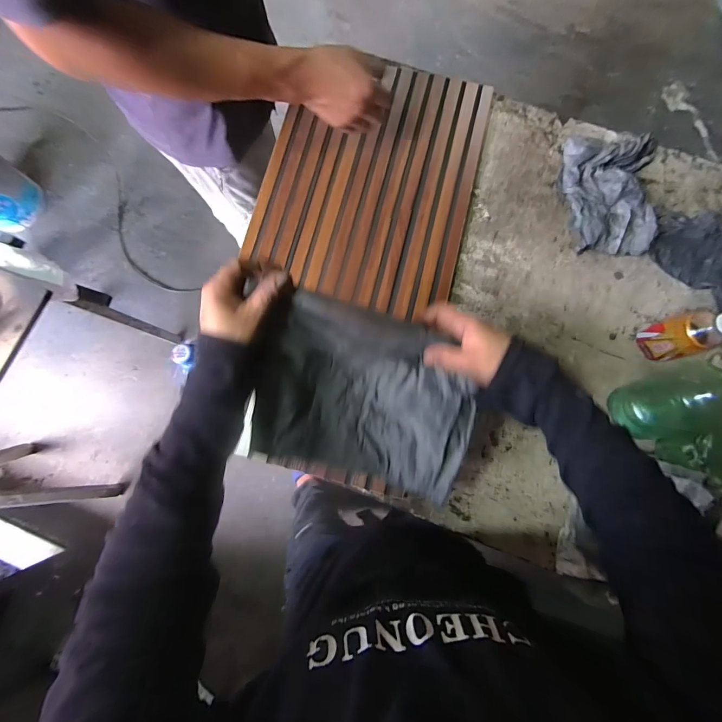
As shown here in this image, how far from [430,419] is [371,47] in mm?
2244

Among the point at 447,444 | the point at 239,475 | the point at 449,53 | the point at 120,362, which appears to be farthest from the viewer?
the point at 449,53

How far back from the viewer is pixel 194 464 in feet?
0.959

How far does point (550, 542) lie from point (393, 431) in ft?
1.139

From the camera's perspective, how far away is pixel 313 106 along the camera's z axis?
48.8cm

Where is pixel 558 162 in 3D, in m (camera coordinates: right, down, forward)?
(0.363, -0.366, 0.612)

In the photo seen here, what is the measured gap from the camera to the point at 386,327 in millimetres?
353

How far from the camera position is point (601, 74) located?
1497 mm

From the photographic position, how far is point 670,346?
504 mm

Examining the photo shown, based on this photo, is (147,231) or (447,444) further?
(147,231)

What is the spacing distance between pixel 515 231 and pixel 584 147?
186 millimetres

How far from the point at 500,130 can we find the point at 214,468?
742mm

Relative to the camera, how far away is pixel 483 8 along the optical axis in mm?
1717

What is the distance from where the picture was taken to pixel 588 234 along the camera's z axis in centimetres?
56.6

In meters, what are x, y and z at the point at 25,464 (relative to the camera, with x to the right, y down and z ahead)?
(-1.288, 0.397, 1.275)

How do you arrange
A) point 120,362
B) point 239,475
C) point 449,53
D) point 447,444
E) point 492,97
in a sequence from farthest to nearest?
point 449,53
point 120,362
point 239,475
point 492,97
point 447,444

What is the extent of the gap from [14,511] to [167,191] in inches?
54.64

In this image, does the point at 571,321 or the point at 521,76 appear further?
the point at 521,76

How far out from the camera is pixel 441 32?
5.713ft

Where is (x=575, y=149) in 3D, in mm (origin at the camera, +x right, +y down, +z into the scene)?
(385, -379, 595)

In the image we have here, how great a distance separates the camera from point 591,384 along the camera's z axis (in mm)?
549

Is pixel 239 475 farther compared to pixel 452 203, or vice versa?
pixel 239 475

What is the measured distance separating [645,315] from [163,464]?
2.409 feet
